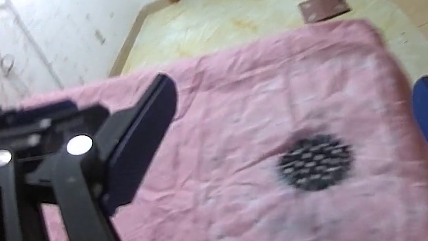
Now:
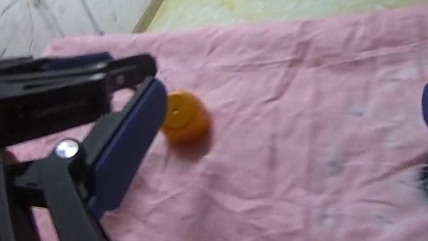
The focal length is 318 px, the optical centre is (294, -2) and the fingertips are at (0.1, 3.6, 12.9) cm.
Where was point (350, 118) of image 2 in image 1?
[229, 125]
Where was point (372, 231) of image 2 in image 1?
[239, 206]
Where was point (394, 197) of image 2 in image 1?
[257, 179]
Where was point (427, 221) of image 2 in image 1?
[280, 196]
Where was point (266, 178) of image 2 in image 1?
[171, 175]
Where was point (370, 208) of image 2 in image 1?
[239, 189]
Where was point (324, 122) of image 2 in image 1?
[210, 129]
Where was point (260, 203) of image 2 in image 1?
[166, 193]
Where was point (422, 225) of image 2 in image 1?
[275, 199]
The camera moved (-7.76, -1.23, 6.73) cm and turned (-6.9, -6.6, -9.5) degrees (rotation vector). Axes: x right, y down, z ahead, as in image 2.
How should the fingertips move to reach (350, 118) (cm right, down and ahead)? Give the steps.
In image 1: (229, 125)
Lens distortion: too large to triangulate
Depth by eye ~ 20.1 cm
Right of the camera ~ 3.8 cm
Down from the camera ~ 8.1 cm
Offset = (right, down, depth) - fingertips = (3.8, 8.1, 20.1) - (0.1, 3.6, 12.9) = (3.7, 4.5, 7.2) cm
If I closed now, would that point be between the fingertips? no
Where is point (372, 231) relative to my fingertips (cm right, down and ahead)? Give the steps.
In image 1: (239, 206)
Lens distortion: too large to triangulate
Depth by eye ~ 13.2 cm
Right of the camera ~ 4.2 cm
Down from the camera ~ 12.5 cm
Offset = (right, down, depth) - fingertips = (4.2, 12.5, 13.2) - (0.1, 3.6, 12.9) = (4.1, 8.9, 0.3) cm
If I closed now, would that point be between the fingertips? no
